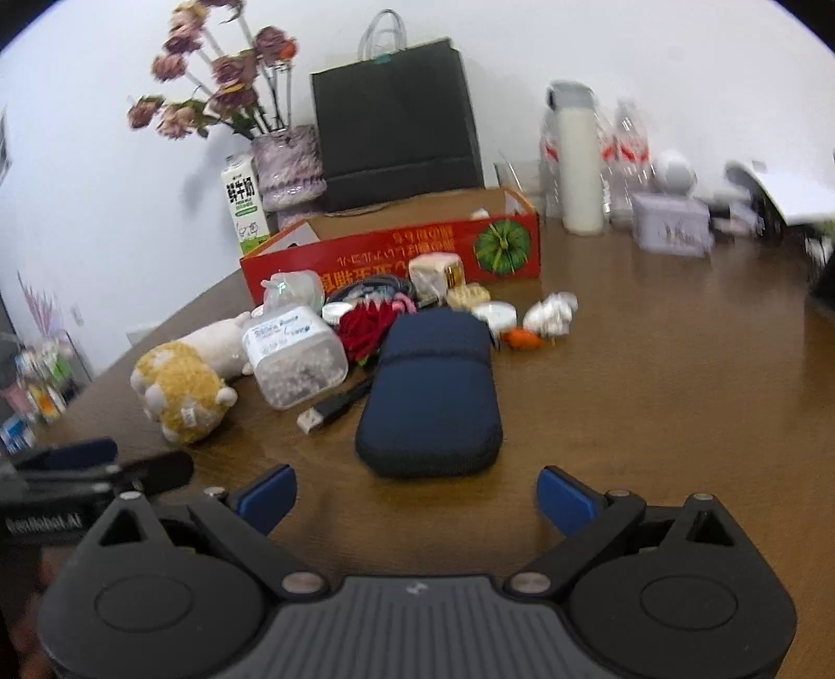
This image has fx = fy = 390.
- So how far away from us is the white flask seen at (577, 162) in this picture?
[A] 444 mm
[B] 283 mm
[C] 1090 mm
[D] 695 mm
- A
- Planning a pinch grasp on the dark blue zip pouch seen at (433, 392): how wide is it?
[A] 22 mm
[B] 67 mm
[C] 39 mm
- B
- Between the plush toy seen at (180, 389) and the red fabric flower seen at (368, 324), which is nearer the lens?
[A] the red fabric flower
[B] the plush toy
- B
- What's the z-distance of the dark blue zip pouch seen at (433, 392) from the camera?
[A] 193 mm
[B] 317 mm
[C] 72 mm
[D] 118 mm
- A
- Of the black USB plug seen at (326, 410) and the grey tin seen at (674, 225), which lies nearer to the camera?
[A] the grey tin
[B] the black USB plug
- B
